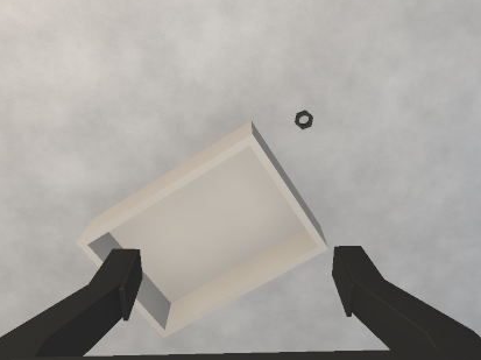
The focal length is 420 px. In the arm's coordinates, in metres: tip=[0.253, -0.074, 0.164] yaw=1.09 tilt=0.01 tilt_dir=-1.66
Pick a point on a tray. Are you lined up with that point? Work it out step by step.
Tray: at (209, 231)
Where the gripper would land: (239, 121)
Offset right in the image ≈ -0.027 m
Offset up in the image ≈ -0.099 m
Image right, in the arm's axes = (cos(yaw), sin(yaw)) = (cos(1.09), sin(1.09)) = (0.462, 0.887)
Image up, in the arm's axes = (-sin(yaw), cos(yaw)) = (-0.887, 0.462)
Move = offset right × image right + offset up × image up = -0.027 × (0.462, 0.887) + (-0.099) × (-0.887, 0.462) = (0.075, -0.070) m
Target = tip + move = (0.253, -0.074) + (0.075, -0.070) = (0.328, -0.144) m
Distance to move = √(0.075² + (-0.070)²) = 0.103 m
Lined up (within 0.02 m)? 0.103 ≥ 0.02, so no
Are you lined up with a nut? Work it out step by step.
Nut: at (303, 125)
Where the gripper would land: (239, 121)
Offset right in the image ≈ 0.051 m
Offset up in the image ≈ -0.002 m
Image right, in the arm's axes = (cos(yaw), sin(yaw)) = (cos(1.09), sin(1.09)) = (0.462, 0.887)
Image up, in the arm's axes = (-sin(yaw), cos(yaw)) = (-0.887, 0.462)
Move = offset right × image right + offset up × image up = 0.051 × (0.462, 0.887) + (-0.002) × (-0.887, 0.462) = (0.025, 0.044) m
Target = tip + move = (0.253, -0.074) + (0.025, 0.044) = (0.278, -0.030) m
Distance to move = √(0.025² + 0.044²) = 0.051 m
Lined up (within 0.02 m)? 0.051 ≥ 0.02, so no
